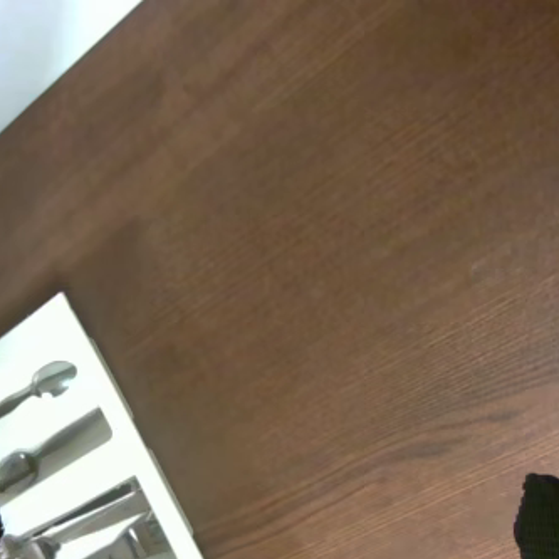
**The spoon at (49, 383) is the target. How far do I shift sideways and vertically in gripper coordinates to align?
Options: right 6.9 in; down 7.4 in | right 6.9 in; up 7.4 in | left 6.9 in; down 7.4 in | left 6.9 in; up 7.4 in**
left 6.9 in; down 7.4 in

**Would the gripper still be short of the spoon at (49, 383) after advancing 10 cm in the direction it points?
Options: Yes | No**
Yes

